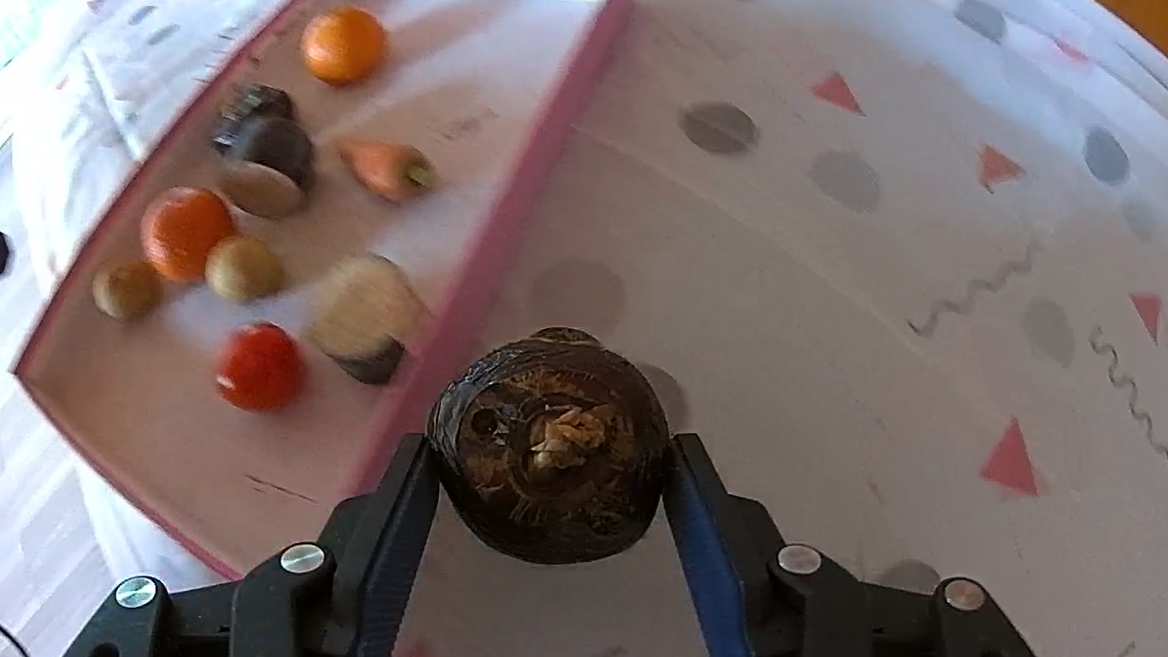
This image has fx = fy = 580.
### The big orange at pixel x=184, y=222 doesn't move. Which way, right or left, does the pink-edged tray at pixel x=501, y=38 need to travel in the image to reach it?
left

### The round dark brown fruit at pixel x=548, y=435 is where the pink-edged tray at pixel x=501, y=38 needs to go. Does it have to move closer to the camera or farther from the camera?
closer

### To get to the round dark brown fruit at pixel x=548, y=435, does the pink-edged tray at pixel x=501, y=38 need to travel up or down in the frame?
down

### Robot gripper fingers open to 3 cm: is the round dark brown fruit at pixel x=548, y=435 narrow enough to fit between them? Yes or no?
no

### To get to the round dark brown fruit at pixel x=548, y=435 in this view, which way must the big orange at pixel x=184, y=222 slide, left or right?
right

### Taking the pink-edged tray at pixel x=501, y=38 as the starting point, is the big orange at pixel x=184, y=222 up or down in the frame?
down

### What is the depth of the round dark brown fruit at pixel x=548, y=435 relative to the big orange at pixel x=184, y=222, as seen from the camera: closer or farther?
closer

